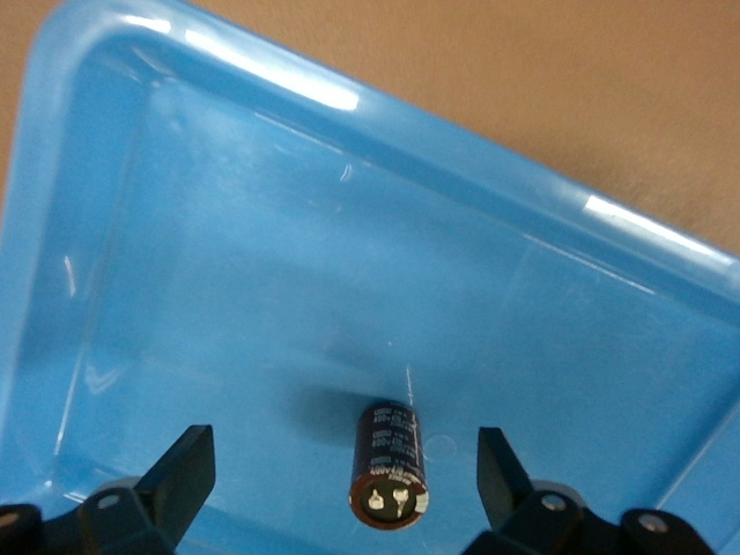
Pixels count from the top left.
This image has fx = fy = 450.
Can you tell how far the capacitor located at [391, 465] is from the camera?
=> The capacitor located at [391, 465] is at a depth of 16.7 cm.
Could you estimate how far the surface at [705, 488] is from the camera?
=> From where the picture was taken, the surface at [705, 488] is about 21.2 cm away.
From the camera's viewpoint, is the surface at [256, 298] closer in than the surface at [161, 39]? Return a boolean.
=> False
How far from the camera would you say the surface at [308, 134] is?
=> The camera sees the surface at [308, 134] at a depth of 17.2 cm.
